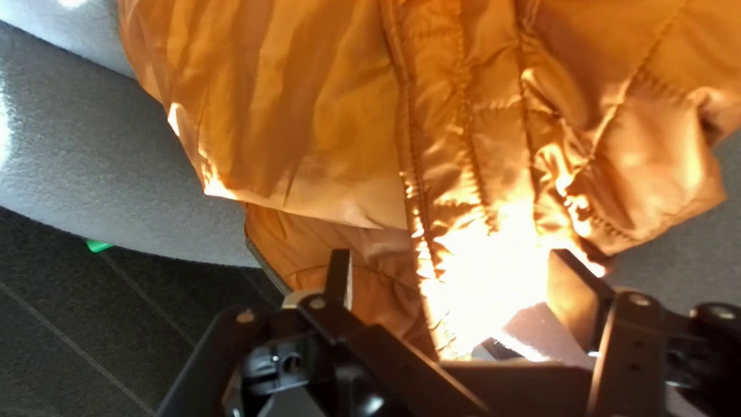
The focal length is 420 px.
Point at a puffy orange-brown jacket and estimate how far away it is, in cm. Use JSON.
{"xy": [446, 135], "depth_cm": 17.8}
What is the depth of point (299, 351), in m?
0.115
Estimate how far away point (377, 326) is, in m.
0.100
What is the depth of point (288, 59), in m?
0.214
